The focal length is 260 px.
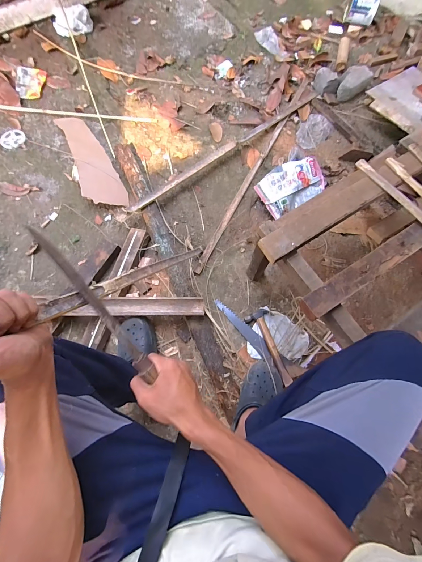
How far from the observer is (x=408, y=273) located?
36.37 inches

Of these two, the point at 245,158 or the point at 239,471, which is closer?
the point at 239,471

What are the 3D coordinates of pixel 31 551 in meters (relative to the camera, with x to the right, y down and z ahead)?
(-0.185, 0.279, 0.270)

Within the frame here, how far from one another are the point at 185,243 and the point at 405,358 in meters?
0.732

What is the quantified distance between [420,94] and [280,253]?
1.072 m

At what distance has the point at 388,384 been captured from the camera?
396 mm

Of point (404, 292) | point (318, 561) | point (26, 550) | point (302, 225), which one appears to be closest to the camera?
point (26, 550)

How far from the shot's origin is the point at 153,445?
1.327ft

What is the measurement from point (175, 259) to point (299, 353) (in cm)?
50.1

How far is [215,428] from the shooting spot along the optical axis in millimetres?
355

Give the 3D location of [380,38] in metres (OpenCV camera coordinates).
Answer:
(0.803, -1.147, 1.241)

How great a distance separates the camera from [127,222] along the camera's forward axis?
97.8cm

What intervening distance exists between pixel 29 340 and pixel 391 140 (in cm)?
141.1

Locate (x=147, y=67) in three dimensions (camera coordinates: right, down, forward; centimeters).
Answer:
(-29.5, -99.5, 121.8)

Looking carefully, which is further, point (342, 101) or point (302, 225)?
point (342, 101)

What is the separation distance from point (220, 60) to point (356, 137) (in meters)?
0.730

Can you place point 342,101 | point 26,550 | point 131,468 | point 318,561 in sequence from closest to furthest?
point 26,550 < point 318,561 < point 131,468 < point 342,101

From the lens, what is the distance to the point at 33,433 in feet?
0.922

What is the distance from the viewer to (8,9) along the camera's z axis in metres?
1.212

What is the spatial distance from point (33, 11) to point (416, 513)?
8.135 feet

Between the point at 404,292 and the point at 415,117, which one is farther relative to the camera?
the point at 415,117

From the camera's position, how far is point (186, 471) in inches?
15.53

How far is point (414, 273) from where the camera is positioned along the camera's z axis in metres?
0.927
